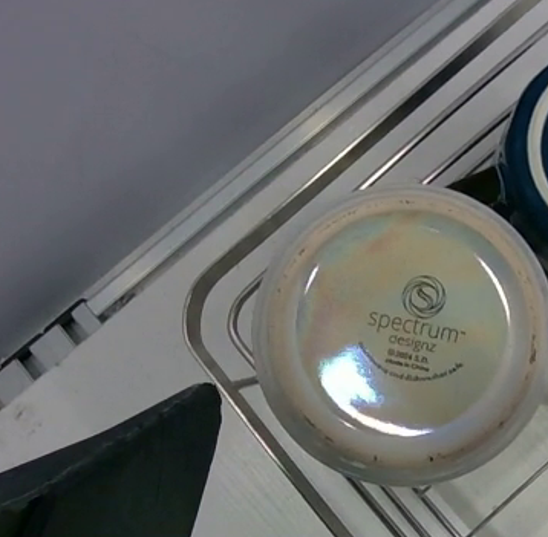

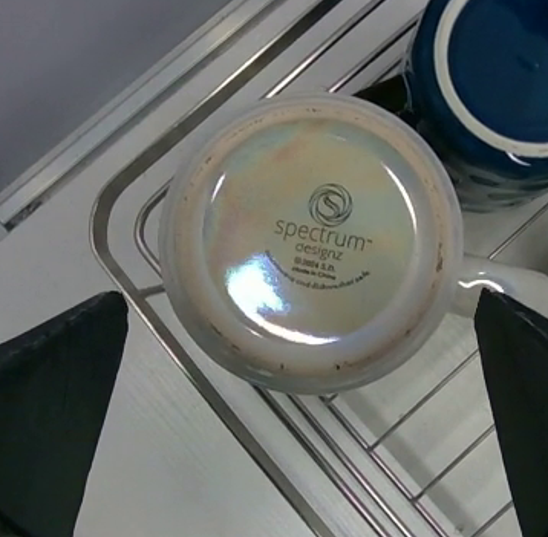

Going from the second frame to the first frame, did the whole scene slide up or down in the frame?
down
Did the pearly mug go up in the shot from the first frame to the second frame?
yes
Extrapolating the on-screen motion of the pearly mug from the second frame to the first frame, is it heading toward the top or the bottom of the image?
the bottom
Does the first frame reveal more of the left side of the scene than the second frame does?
yes
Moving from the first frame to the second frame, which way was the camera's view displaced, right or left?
right
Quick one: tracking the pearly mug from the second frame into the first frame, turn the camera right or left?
right
